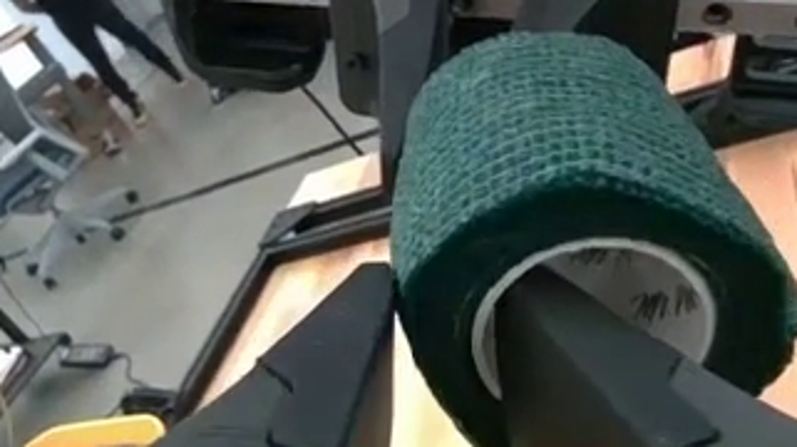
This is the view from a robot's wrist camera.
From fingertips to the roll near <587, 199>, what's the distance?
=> 2.4 centimetres
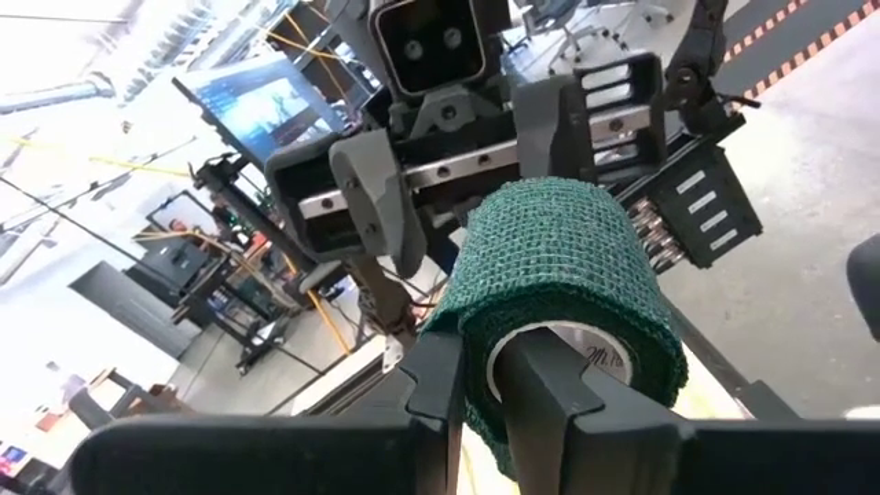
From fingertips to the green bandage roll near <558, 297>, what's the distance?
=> 2.6 centimetres
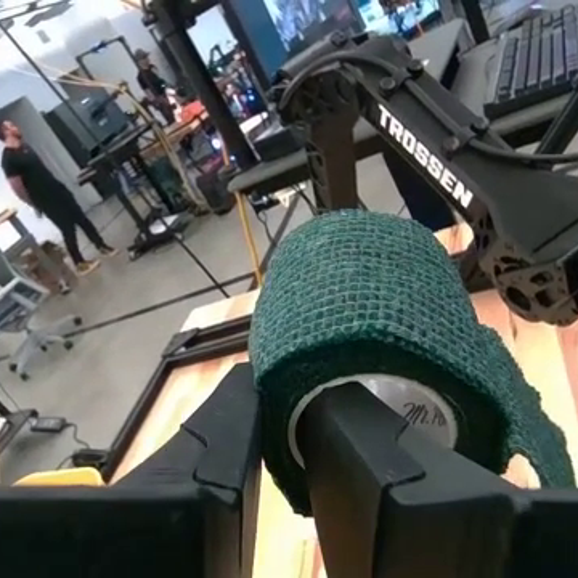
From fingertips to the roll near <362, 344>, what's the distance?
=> 2.8 centimetres
